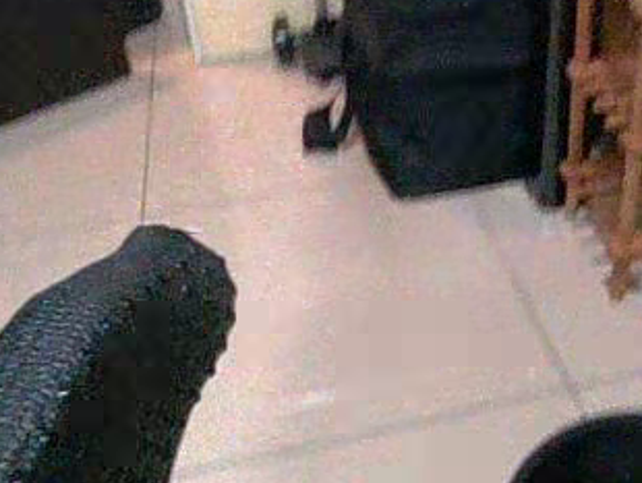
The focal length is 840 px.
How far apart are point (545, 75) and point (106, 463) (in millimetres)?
1263

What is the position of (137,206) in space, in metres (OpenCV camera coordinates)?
(-0.305, -0.062, 1.472)

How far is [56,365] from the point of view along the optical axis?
0.071 meters

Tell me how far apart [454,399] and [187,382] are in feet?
3.288

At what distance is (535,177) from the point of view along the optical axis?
137.4 centimetres

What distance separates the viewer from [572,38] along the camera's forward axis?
46.16 inches

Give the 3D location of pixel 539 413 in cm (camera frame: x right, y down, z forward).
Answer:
(27.1, 21.3, 102.8)

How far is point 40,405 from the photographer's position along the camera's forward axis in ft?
0.222

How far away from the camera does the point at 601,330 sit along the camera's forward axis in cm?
111.7

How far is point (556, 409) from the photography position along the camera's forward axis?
102.9 centimetres

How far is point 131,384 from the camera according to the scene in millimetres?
80

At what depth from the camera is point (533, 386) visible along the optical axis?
1.060m

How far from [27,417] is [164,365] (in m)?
0.022

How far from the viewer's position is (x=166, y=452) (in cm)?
9.3

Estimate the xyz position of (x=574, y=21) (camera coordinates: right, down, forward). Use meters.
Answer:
(0.364, -0.317, 1.160)
